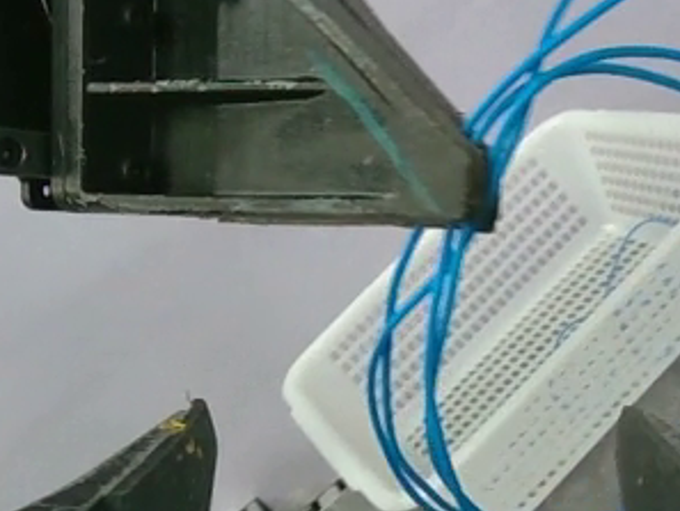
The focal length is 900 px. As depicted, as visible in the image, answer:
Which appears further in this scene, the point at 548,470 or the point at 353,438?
the point at 353,438

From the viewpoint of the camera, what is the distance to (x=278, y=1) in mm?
170

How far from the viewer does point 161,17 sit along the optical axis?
7.44 inches

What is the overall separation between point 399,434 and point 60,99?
0.61 meters

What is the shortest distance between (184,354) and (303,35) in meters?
0.64

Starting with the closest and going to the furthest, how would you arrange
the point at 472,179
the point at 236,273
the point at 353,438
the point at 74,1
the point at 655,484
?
the point at 655,484, the point at 472,179, the point at 74,1, the point at 353,438, the point at 236,273

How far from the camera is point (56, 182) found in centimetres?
18.8

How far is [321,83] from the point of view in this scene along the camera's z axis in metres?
0.16

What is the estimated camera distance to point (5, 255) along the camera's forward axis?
728 millimetres

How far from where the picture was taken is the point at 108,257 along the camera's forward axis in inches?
29.42

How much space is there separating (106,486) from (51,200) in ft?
0.32

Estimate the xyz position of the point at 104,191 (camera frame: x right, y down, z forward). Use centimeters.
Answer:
(-4.6, -1.2, 18.2)

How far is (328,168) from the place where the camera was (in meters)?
0.17

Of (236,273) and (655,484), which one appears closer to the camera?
(655,484)

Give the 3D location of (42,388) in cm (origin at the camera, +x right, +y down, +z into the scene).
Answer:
(-24.5, 11.1, 76.4)

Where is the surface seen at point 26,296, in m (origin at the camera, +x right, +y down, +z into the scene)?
(-0.249, 0.034, 0.740)

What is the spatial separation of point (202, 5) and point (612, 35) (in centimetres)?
68.6

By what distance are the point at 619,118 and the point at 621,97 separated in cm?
12.4

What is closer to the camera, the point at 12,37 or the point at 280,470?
the point at 12,37

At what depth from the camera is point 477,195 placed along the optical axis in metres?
0.15

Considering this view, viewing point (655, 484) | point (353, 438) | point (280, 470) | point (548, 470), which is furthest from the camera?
point (280, 470)

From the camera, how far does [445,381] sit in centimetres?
76.3

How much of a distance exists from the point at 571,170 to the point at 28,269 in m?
0.46
